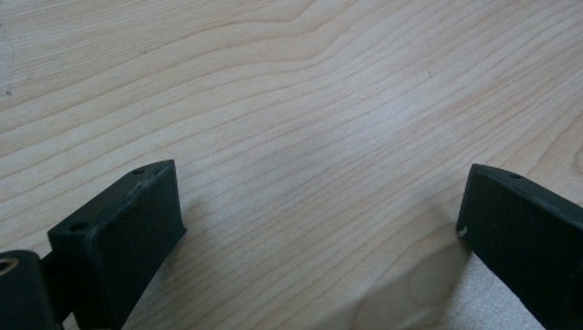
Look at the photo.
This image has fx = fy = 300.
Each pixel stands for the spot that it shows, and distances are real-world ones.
The direct distance between pixel (226, 154) and pixel (439, 112) works out to 8.5 cm.
From the viewpoint of this photo, pixel (439, 112) is 11.8 cm away.
The z-distance from the camera to pixel (191, 106) is 11.8 cm.
The distance between the lens and pixel (388, 297) is 8.9 cm.
The camera sees pixel (226, 154) at a depth of 10.9 cm.
